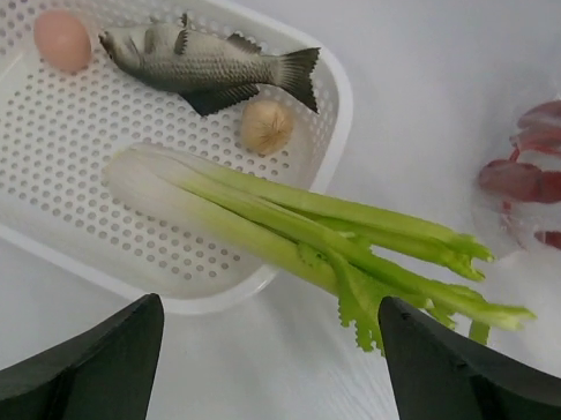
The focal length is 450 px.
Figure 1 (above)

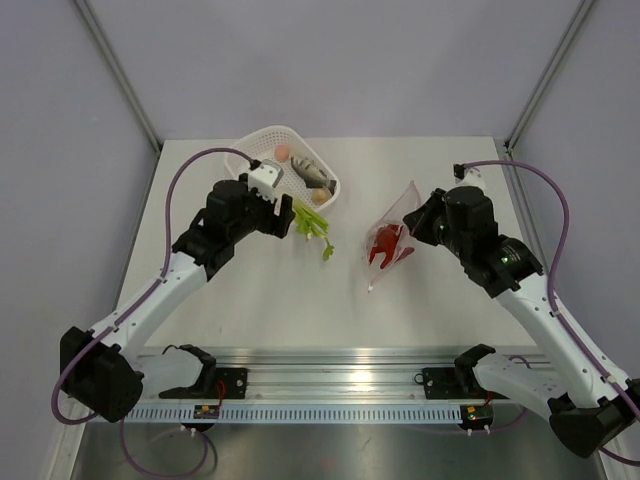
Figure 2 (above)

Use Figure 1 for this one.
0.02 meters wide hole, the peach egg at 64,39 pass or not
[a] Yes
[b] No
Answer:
b
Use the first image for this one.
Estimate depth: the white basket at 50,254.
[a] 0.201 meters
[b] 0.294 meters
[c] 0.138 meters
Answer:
b
